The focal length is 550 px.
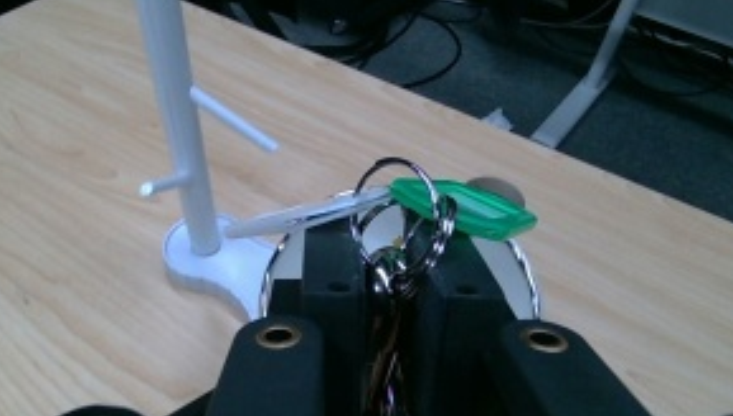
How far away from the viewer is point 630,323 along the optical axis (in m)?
0.365

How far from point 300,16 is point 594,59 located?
91.2 centimetres

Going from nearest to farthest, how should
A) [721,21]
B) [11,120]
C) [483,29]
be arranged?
1. [11,120]
2. [721,21]
3. [483,29]

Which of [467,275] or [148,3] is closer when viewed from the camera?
[467,275]

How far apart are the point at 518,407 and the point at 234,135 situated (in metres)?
0.434

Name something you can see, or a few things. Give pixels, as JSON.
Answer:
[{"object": "green tag", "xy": [462, 204]}]

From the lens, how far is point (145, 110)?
48.5cm

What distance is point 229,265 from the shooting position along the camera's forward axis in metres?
0.359

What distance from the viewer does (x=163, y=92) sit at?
27.2cm

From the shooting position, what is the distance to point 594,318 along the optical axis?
36.6 centimetres

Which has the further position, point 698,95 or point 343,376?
point 698,95

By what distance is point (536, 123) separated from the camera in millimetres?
1536

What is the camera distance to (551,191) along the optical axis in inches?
17.54

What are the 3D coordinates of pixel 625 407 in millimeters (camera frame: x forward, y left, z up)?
(59, -28, -21)

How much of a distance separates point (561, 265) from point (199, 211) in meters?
0.251

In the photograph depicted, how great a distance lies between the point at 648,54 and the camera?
179.9cm

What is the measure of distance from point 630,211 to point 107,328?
386 mm

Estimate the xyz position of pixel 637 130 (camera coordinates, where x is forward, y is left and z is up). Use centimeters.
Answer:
(153.8, -73.0, 20.7)
